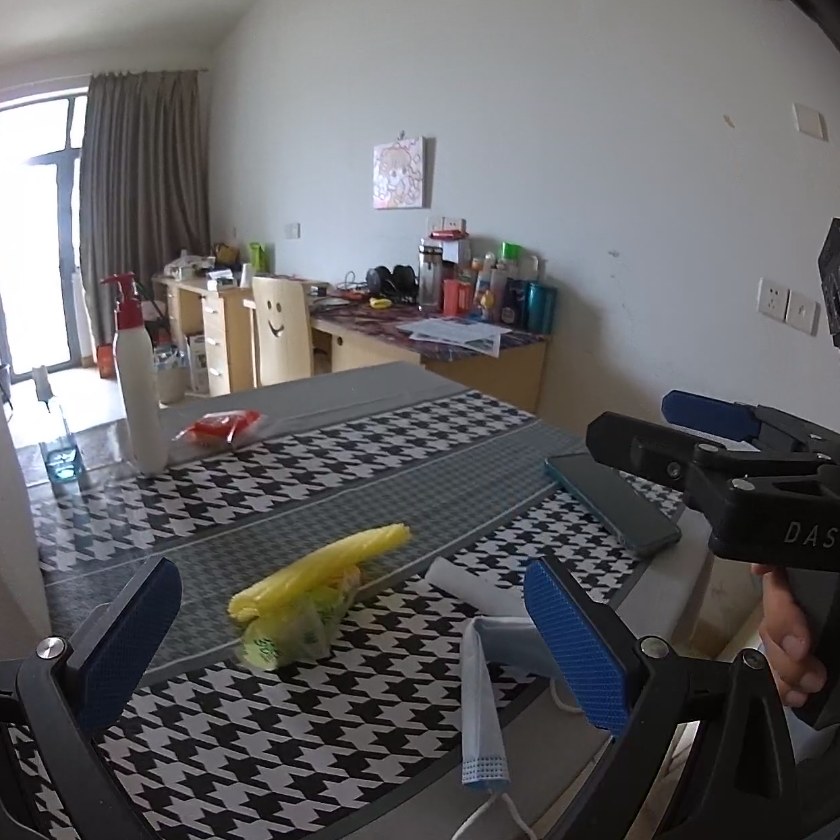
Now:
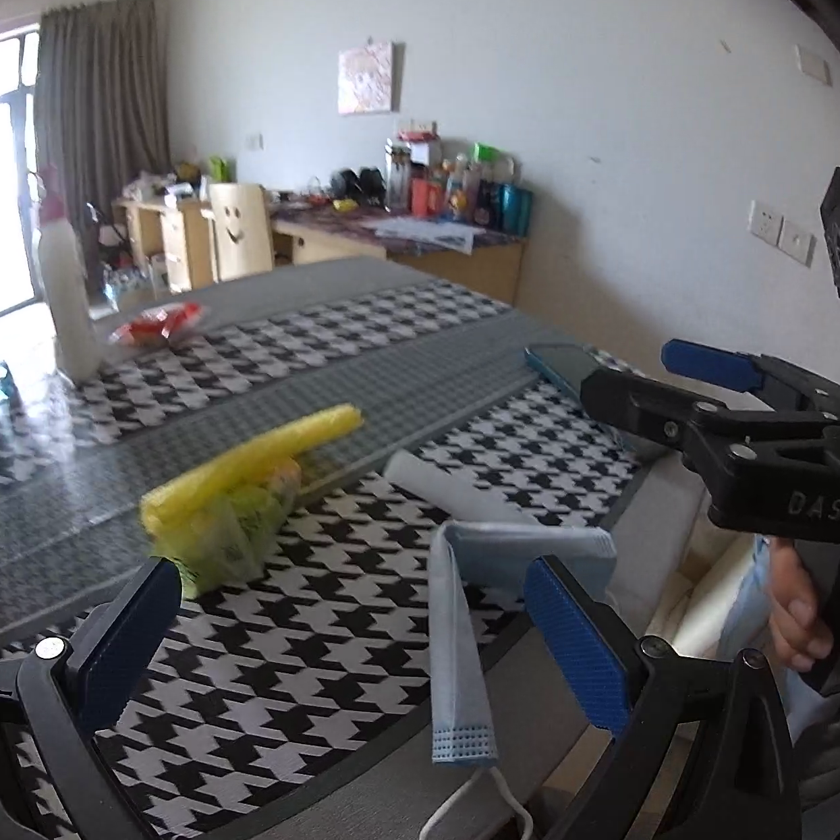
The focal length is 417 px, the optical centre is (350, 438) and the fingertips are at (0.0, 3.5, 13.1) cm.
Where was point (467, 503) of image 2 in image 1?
[491, 600]
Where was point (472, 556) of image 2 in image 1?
[495, 642]
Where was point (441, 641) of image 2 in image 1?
[470, 700]
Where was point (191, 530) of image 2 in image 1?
[280, 619]
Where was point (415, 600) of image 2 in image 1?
[449, 675]
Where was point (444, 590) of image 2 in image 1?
[472, 666]
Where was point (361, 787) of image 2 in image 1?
[405, 811]
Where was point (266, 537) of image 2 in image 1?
[333, 626]
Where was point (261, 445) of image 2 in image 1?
[335, 556]
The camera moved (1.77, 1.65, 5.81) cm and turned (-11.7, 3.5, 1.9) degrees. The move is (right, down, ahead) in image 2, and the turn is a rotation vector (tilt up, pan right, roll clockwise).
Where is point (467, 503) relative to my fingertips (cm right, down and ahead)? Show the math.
Match in image 1: (491, 600)
Lens distortion: too large to triangulate
Depth by eye ≈ 21.7 cm
Right of the camera ≈ 6.3 cm
Down from the camera ≈ 3.5 cm
From the fingertips = (right, down, depth) - fingertips = (6.3, 3.5, 21.7) - (0.0, 3.5, 13.1) = (6.3, 0.0, 8.6) cm
Between the fingers? no
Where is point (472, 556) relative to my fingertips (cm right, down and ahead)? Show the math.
Match in image 1: (495, 642)
Lens distortion: too large to triangulate
Depth by eye ≈ 16.0 cm
Right of the camera ≈ 5.0 cm
Down from the camera ≈ 4.8 cm
From the fingertips = (right, down, depth) - fingertips = (5.0, 4.8, 16.0) - (0.0, 3.5, 13.1) = (5.0, 1.3, 2.9) cm
Between the fingers? no
